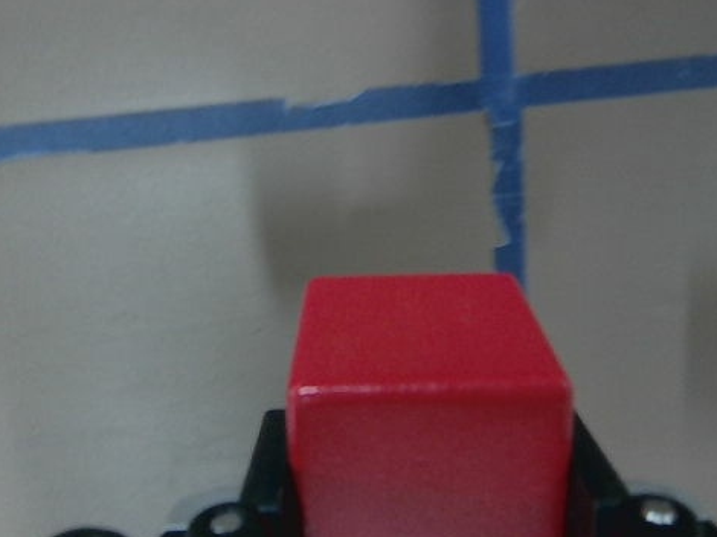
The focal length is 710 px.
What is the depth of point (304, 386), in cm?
12.8
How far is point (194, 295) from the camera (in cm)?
21.9
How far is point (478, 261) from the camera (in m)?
0.22
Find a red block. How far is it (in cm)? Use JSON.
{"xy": [430, 392], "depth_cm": 12.8}
